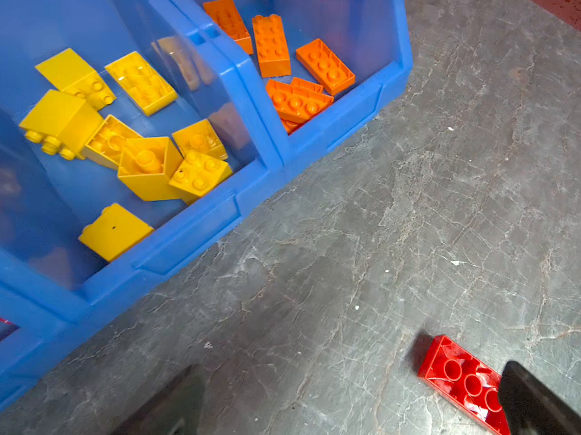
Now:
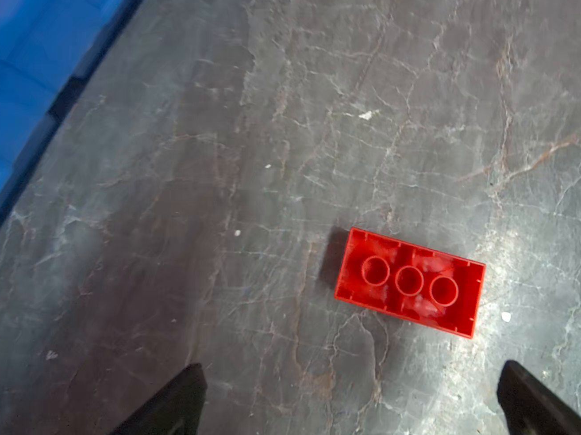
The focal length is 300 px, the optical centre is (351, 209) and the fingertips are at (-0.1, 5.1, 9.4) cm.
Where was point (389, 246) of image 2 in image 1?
[462, 356]
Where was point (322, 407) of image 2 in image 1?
out of view
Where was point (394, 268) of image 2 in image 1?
[464, 372]
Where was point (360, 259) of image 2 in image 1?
[444, 358]
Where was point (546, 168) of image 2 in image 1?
[564, 342]
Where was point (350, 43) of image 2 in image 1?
[453, 214]
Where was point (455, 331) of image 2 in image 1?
[497, 432]
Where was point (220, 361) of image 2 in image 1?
[323, 396]
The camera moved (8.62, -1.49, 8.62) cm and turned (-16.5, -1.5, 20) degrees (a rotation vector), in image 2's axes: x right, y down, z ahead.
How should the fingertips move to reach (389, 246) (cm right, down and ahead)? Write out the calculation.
Match in image 1: (462, 356)
Lens distortion: small
Without the rotation = (462, 356) rotated by (16.5, 1.5, -20) degrees = (489, 219)
Shift in x = 489 - 389 = 100 px
Pixels from centre = 489 - 351 = 138 px
Depth = (focal length * move right - pixels from centre * move ahead) / shift = (300 * 8.62 - 138 * 8.62) / 100 = (2586 - 1189.56) / 100 = 1396.44 / 100 = 14.0 cm
Right of the camera = (x - centre x) * depth / focal length = (389 - 351) * 14.0 / 300 = 1.8 cm
Down from the camera = (y - centre y) * depth / focal length = (246 - 209) * 14.0 / 300 = 1.7 cm
Offset = (right, down, depth) - fingertips = (1.8, 1.7, 14.0) - (-0.1, 5.1, 9.4) = (1.9, -3.4, 4.6) cm
If I closed now, would that point be between the fingertips? no
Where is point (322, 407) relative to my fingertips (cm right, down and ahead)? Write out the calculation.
Match in image 1: out of view, so can't triangulate
Depth by eye ~ 15.0 cm
Right of the camera ~ -1.5 cm
Down from the camera ~ 9.3 cm
Offset = (right, down, depth) - fingertips = (-1.5, 9.3, 15.0) - (-0.1, 5.1, 9.4) = (-1.4, 4.2, 5.6) cm
If I closed now, would that point be between the fingertips? no
